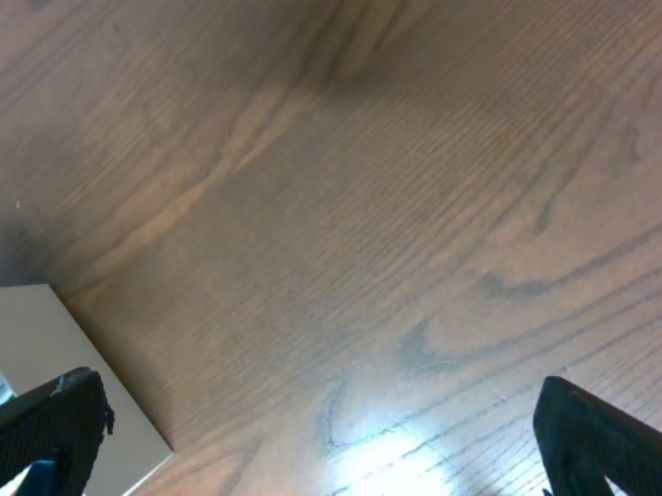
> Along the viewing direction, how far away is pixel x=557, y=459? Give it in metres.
Its depth is about 0.088 metres.
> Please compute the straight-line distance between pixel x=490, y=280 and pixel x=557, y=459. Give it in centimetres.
Close to 24.6 centimetres.
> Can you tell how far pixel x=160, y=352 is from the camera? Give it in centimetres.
Depth: 36.9 centimetres.
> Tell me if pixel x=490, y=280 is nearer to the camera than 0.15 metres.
no
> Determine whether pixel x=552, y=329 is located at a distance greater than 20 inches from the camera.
no
